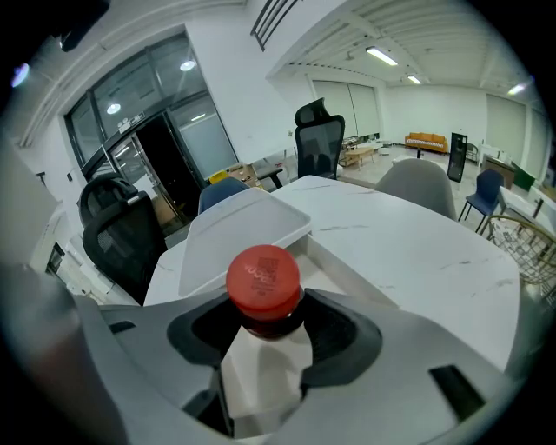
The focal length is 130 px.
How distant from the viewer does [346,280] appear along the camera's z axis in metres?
0.131

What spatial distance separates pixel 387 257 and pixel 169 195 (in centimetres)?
344.7

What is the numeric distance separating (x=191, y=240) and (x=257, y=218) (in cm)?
13.9

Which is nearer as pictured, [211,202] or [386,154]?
[211,202]

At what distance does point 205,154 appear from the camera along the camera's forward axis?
7.832ft

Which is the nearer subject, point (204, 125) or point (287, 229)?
point (287, 229)

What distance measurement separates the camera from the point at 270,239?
6.39 inches

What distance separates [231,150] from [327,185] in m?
2.870

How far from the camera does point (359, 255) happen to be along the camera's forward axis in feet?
0.588

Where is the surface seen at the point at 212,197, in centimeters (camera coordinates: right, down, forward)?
(-43.6, -19.2, 85.5)

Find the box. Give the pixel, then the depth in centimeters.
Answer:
(340,271), 13.4 centimeters

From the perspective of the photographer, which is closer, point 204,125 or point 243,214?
point 243,214

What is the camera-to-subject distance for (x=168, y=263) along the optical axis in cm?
34.3

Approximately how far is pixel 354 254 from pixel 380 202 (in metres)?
0.174

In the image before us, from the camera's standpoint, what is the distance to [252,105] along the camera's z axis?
203.3 centimetres

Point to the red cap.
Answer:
(264, 280)

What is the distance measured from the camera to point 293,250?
0.633 ft

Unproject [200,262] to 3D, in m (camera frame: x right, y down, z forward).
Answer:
(-0.106, 0.053, 0.168)

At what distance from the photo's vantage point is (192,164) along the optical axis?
2.290 meters
